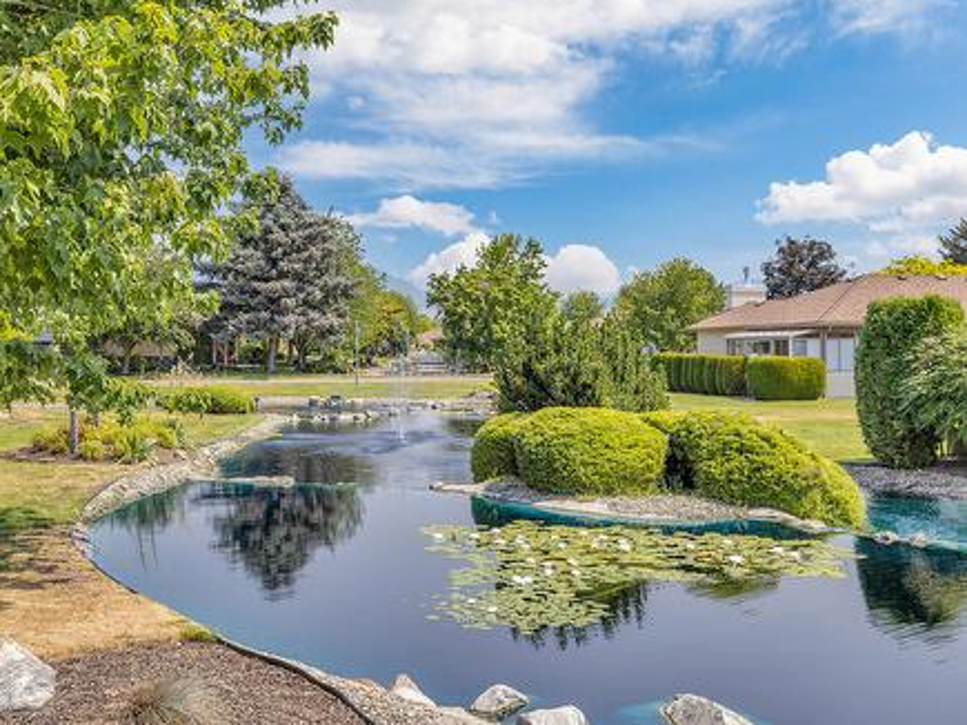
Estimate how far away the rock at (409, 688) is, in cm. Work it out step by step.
Edges: (399, 674), (431, 706)
Real size ≈ 34.1 cm
Size in the image = √((431 - 399)² + (706 - 674)²) = 45 px
Focal length ≈ 860 px
Depth = focal length × real size / size in the image = 860 × 34.1 / 45 = 651.7 cm
